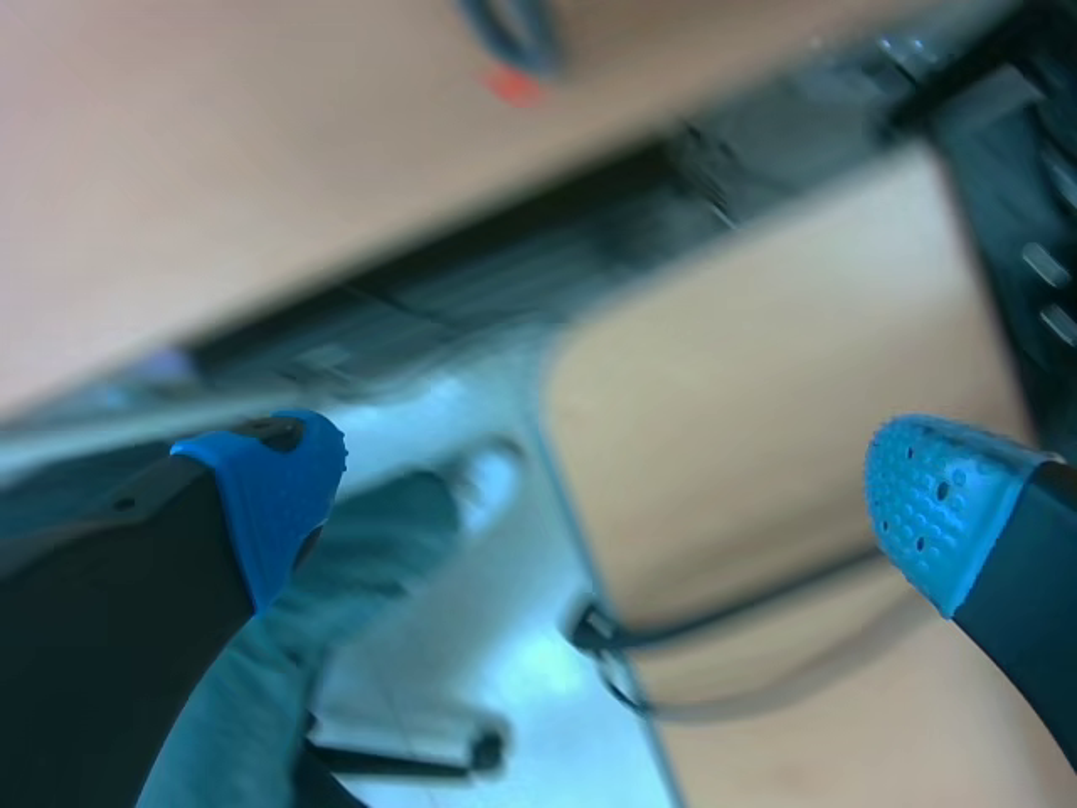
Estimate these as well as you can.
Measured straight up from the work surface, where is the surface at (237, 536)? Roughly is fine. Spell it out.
twenty-nine centimetres
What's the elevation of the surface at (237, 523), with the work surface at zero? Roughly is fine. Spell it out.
twenty-nine centimetres
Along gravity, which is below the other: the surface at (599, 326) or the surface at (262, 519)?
the surface at (599, 326)
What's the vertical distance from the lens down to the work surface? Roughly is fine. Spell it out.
thirty-seven centimetres
